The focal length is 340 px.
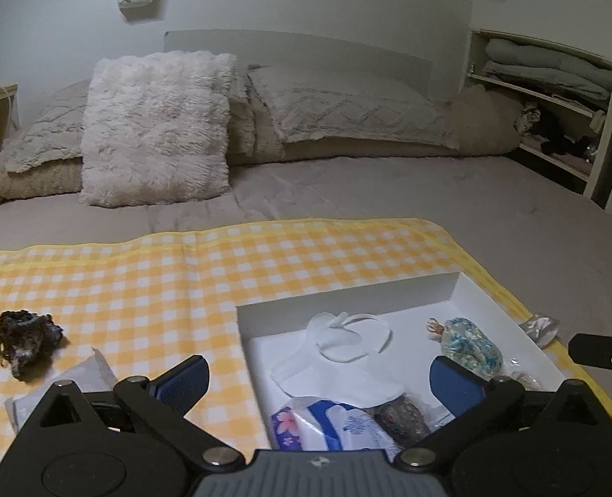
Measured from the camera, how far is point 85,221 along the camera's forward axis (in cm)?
58.5

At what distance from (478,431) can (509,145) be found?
5.062 feet

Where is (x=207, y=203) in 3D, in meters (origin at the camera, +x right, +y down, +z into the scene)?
(-0.205, -0.095, 0.673)

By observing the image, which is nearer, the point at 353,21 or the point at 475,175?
the point at 475,175

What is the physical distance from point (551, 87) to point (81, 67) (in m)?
1.80

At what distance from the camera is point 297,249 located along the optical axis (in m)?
0.54

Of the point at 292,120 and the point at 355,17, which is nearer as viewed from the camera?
the point at 292,120

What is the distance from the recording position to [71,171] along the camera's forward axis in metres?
0.67

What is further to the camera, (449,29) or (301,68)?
(449,29)

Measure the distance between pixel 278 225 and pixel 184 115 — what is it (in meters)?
0.33

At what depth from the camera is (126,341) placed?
0.35 metres

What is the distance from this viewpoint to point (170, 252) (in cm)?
50.4

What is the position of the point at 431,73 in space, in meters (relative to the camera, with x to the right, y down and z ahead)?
(0.578, -0.847, 1.359)

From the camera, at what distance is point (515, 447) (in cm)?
5.1

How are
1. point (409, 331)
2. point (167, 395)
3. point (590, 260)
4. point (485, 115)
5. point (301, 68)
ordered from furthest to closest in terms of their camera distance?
point (485, 115) → point (301, 68) → point (590, 260) → point (409, 331) → point (167, 395)

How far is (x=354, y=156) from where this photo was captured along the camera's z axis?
1.00 meters

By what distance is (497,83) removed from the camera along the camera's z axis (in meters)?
1.27

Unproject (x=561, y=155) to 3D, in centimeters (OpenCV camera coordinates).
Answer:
(109.1, -43.8, 110.0)

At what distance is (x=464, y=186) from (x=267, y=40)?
33.36 inches

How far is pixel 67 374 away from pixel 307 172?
2.416 ft

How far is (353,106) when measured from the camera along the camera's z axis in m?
0.96

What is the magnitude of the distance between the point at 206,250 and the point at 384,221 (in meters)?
0.35

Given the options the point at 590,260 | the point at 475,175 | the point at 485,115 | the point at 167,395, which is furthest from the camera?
the point at 485,115
